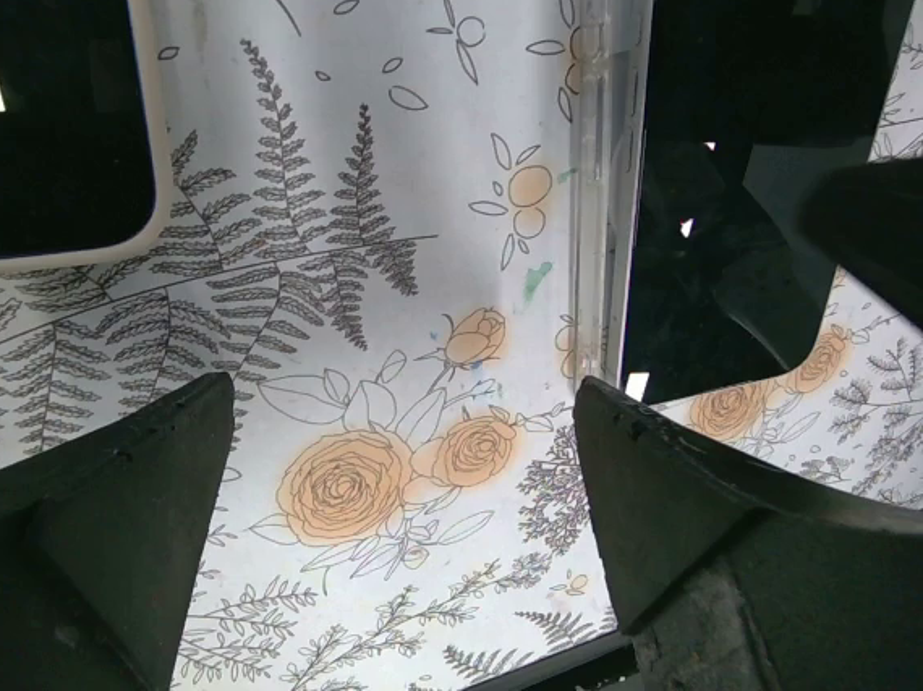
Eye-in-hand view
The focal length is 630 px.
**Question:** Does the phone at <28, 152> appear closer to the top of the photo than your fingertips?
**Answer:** yes

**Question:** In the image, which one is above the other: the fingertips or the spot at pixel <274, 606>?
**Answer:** the fingertips

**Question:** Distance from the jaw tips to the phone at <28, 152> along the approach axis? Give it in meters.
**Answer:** 0.009 m

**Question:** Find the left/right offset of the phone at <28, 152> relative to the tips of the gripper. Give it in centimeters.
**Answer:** 6.4 cm left

